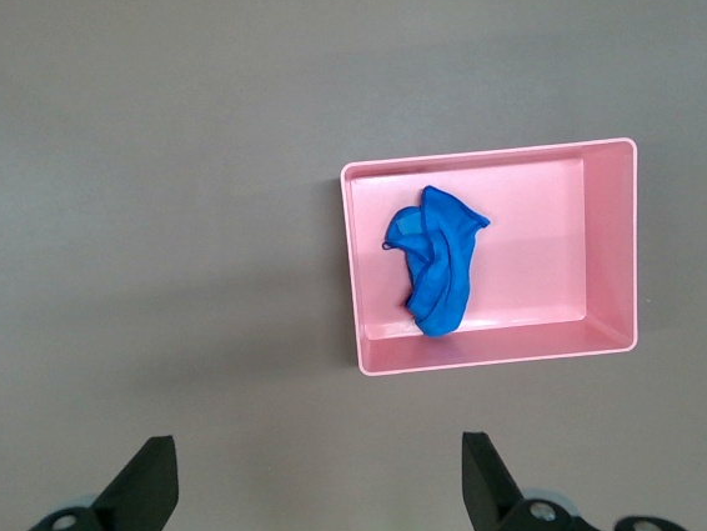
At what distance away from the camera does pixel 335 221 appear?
0.62 metres

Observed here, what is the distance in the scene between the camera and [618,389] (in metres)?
0.66

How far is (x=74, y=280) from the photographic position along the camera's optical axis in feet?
2.08

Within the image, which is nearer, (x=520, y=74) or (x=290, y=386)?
(x=520, y=74)

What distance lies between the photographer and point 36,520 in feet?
2.27

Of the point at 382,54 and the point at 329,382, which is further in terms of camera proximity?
the point at 329,382

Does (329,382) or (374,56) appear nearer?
(374,56)

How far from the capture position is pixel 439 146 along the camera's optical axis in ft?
2.00

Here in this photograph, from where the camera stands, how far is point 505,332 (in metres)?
0.63

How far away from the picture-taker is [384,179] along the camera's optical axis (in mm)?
615

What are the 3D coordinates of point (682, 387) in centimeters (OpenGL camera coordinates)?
(45.3, -16.8, -66.0)

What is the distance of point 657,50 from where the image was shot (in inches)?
23.19

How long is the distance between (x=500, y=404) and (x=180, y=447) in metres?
0.45

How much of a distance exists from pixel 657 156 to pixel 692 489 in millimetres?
474

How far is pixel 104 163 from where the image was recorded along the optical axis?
2.002 ft

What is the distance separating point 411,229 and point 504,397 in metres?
0.27

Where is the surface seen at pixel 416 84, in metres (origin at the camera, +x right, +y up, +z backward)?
(0.078, 0.223, -0.595)

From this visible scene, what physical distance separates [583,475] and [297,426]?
0.41 metres

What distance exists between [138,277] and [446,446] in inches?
18.84

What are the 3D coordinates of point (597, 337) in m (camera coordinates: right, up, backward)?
(0.301, -0.089, -0.594)

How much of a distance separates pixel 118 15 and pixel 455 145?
1.452 ft
